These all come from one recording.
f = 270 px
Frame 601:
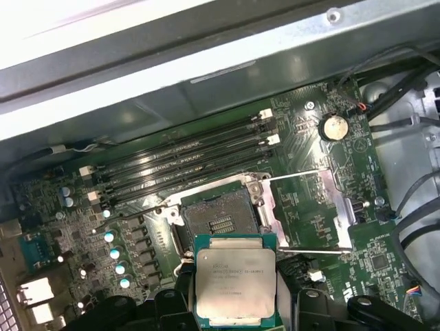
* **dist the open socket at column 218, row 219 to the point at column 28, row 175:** 16.7 centimeters
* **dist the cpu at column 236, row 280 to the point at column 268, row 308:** 2.4 centimeters
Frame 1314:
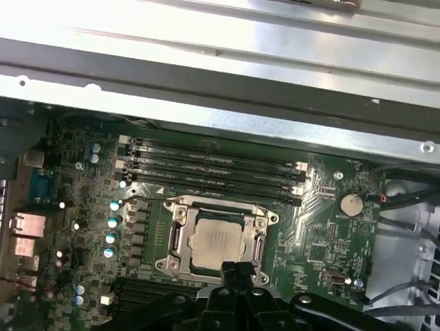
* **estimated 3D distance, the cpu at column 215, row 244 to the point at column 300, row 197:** 8.5 centimeters
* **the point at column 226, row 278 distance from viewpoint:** 13.8 centimeters
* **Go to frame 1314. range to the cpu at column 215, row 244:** 23.8 centimeters
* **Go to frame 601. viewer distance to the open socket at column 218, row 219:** 23.0 centimeters
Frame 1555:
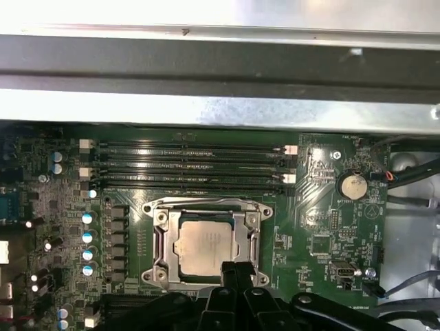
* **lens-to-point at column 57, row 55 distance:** 6.0 centimeters
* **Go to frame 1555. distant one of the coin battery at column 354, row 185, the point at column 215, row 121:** the coin battery at column 354, row 185
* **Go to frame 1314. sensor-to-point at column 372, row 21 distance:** 26.3 centimeters
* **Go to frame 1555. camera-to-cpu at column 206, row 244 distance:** 21.2 centimeters
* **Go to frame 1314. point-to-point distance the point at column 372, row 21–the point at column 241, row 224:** 23.4 centimeters
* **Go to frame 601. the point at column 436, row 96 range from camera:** 23.1 centimeters
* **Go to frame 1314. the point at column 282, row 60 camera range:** 26.7 centimeters
